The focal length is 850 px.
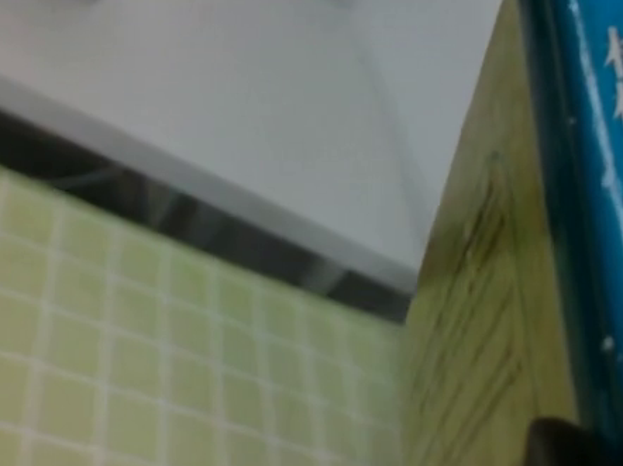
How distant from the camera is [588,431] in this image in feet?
0.344

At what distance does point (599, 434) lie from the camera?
101 millimetres

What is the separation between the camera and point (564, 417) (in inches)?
4.54

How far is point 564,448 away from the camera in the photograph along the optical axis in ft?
0.326

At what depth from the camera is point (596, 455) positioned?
9.8 centimetres
